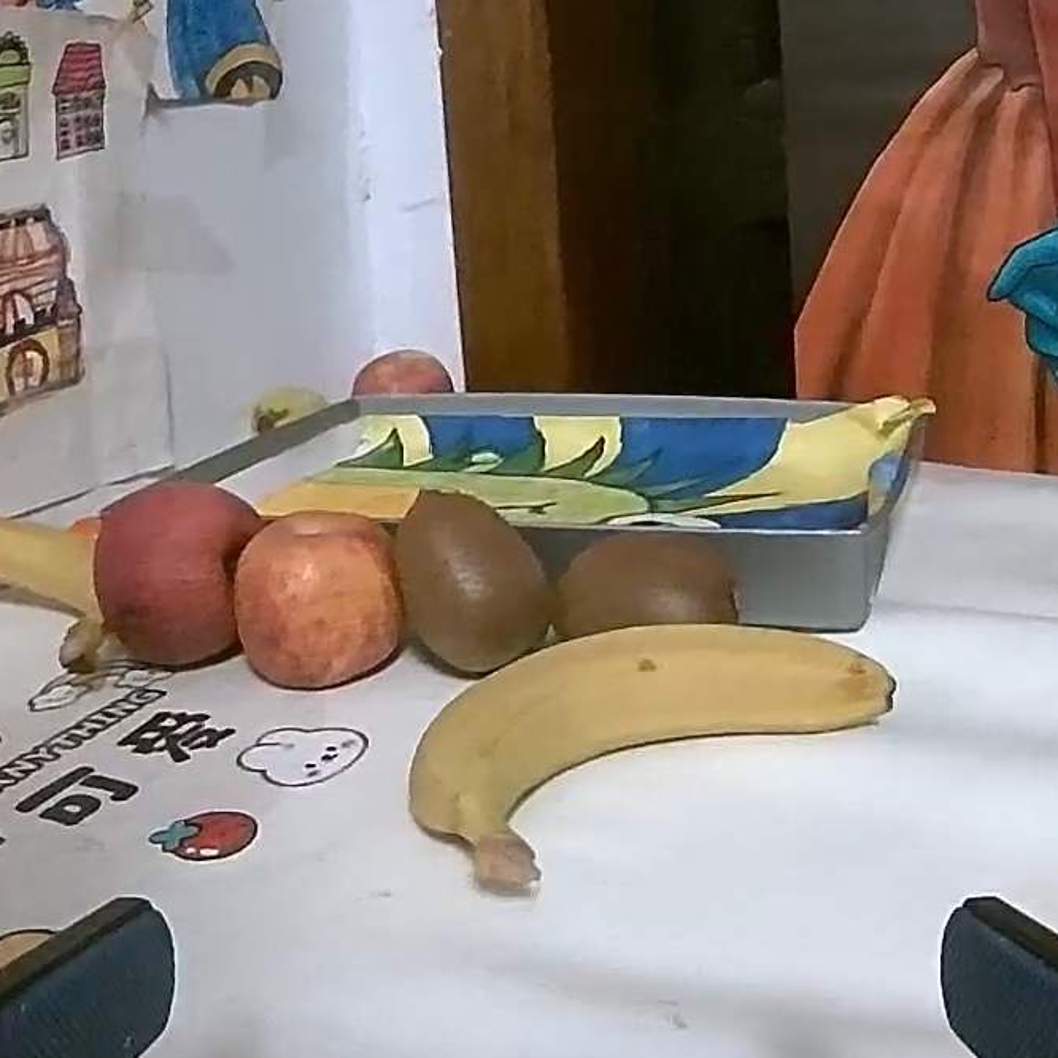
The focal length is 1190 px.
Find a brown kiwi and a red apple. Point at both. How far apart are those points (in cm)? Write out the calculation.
Brown kiwi: pixel (477, 593), depth ≈ 40.3 cm
Red apple: pixel (318, 593), depth ≈ 40.4 cm
Gap in the image plane ≈ 5.5 cm
Depth gap = 40.4 - 40.3 = 0.1 cm
Distance = √(gap in the image plane² + depth gap²) = √(5.5² + 0.1²) = 5.5 cm
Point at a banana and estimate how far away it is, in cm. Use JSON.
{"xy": [636, 685], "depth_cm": 35.4}
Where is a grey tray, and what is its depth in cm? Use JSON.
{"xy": [795, 579], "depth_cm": 42.4}
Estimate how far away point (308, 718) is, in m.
0.400
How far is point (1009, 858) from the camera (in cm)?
29.2
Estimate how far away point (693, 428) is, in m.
0.670
